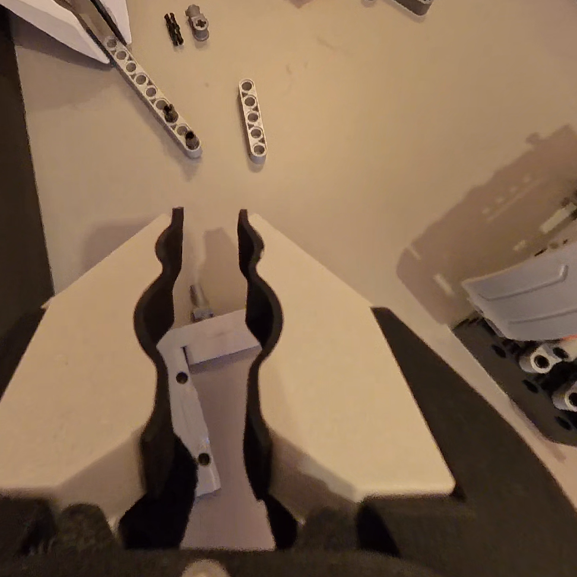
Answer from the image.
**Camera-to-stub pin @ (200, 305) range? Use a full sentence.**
The stub pin @ (200, 305) lies at roughly 19.8 cm from the camera.

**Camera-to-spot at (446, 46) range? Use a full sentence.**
The spot at (446, 46) lies at roughly 24.1 cm from the camera.

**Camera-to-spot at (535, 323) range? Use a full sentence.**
The spot at (535, 323) lies at roughly 15.9 cm from the camera.

